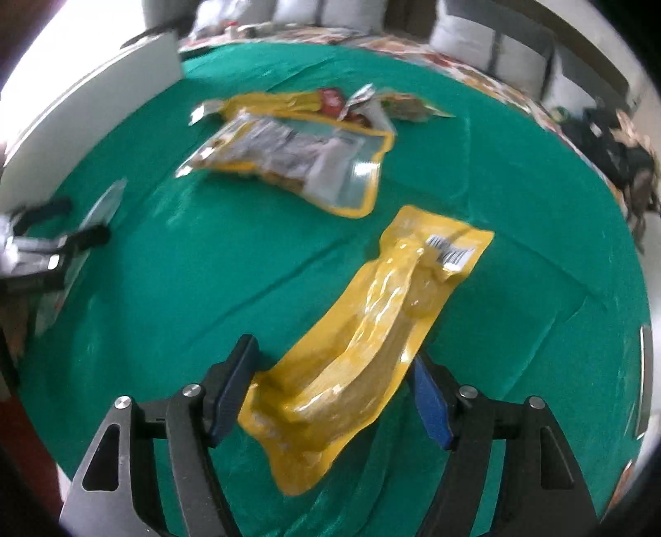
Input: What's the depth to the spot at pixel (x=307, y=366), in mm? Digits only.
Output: 108
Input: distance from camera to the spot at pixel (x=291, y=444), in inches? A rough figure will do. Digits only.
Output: 4
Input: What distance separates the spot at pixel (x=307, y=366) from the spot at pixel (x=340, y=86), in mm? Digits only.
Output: 315
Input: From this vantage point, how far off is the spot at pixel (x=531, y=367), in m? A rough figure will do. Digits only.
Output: 0.12
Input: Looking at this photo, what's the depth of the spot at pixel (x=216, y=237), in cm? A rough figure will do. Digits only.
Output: 15
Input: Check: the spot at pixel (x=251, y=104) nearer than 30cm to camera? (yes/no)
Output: yes
